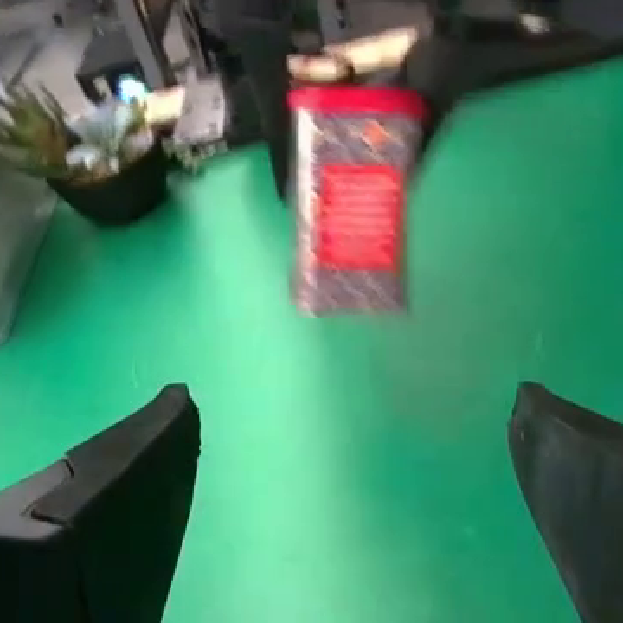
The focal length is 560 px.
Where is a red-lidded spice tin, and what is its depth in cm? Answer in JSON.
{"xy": [359, 122], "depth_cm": 19.8}
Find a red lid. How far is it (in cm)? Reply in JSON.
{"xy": [327, 97], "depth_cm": 19.6}
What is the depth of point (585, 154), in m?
0.424
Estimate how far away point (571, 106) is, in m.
0.475
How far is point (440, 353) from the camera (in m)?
0.324
